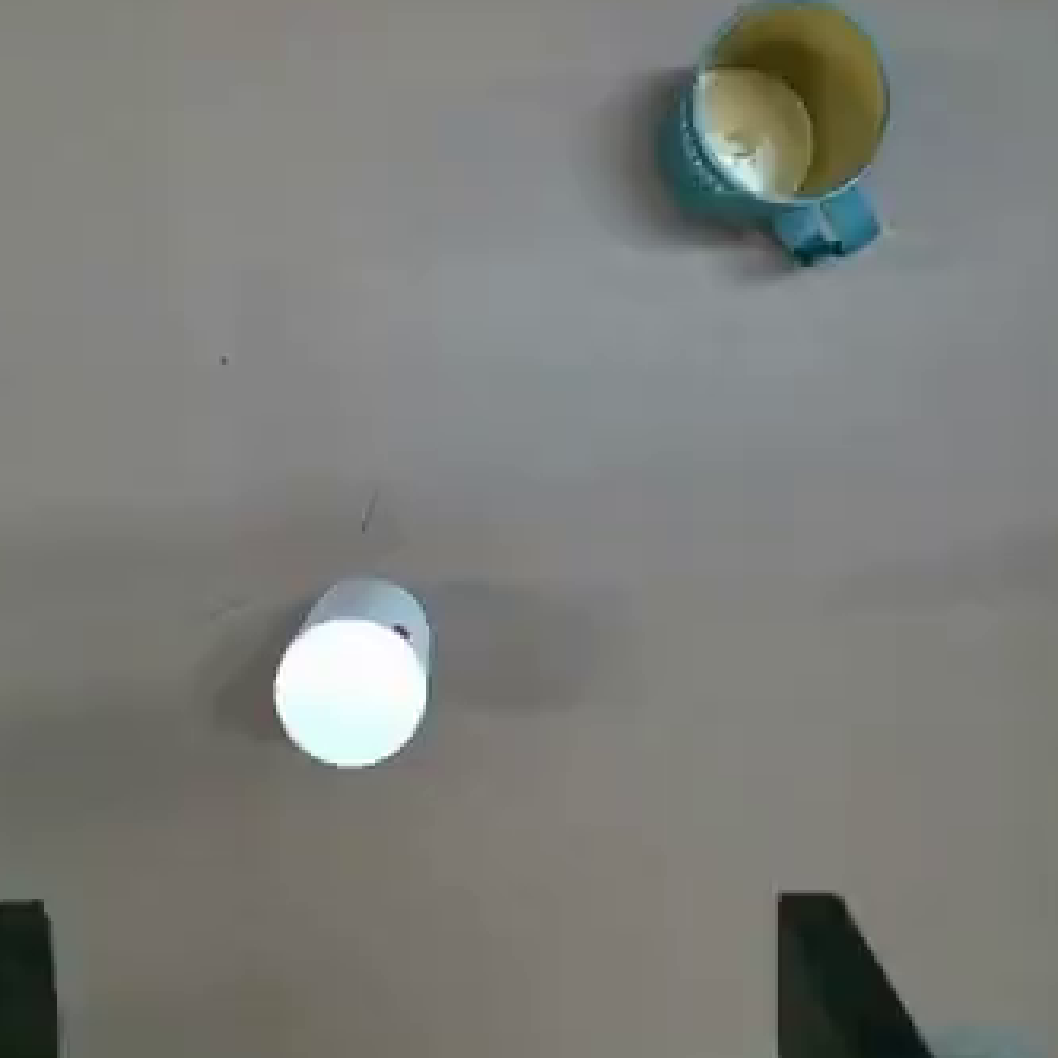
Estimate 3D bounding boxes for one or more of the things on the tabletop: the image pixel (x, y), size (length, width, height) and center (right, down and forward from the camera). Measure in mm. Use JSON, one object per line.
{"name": "white cylinder", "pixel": [351, 687], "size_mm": [64, 55, 108], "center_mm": [-71, 54, 527]}

